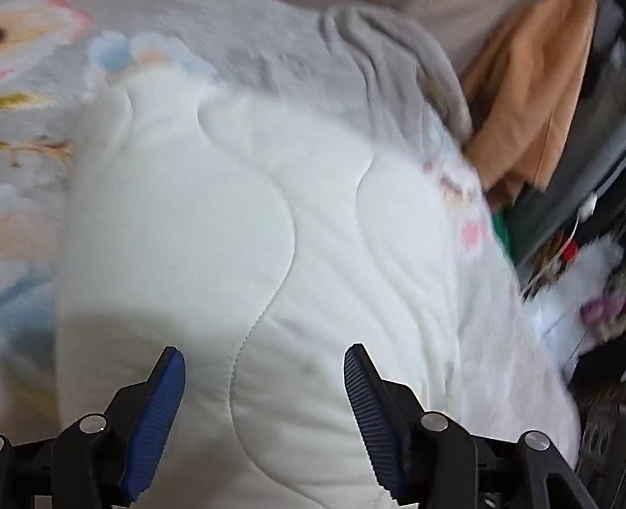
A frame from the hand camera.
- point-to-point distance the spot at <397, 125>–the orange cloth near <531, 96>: 12.4 inches.
